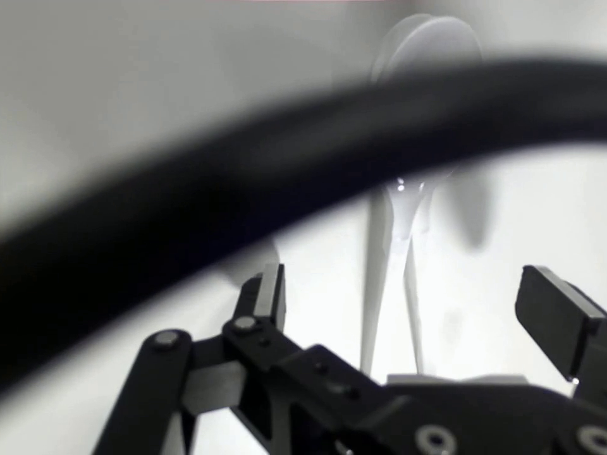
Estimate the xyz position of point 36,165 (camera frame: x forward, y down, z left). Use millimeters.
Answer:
(133, -19, 80)

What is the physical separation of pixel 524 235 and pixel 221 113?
12.7 cm

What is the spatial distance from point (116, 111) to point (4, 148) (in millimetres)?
34

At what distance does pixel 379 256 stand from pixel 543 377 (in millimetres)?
104

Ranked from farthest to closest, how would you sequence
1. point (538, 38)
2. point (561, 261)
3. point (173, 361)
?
1. point (561, 261)
2. point (538, 38)
3. point (173, 361)

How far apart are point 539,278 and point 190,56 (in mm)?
133

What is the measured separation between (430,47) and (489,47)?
0.073 ft

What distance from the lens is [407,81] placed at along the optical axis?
155 mm

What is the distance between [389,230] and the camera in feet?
0.53

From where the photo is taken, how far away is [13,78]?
12.6 cm

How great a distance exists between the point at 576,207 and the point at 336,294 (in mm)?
105

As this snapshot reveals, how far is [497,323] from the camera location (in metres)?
0.18

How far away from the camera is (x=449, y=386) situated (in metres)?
0.09

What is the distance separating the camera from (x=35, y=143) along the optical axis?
131 millimetres

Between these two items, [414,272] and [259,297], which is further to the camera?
[414,272]

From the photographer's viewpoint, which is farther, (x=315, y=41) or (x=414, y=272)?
(x=414, y=272)

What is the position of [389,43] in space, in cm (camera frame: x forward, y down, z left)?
(14.3, -6.1, -2.9)

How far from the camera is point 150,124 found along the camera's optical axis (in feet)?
0.45

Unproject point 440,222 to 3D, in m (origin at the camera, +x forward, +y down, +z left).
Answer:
(0.164, -0.002, -0.052)

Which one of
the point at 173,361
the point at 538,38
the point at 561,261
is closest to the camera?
the point at 173,361

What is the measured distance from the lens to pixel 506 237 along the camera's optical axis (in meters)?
0.17

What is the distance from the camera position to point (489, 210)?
167 mm

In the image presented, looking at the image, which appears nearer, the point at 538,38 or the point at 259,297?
the point at 259,297
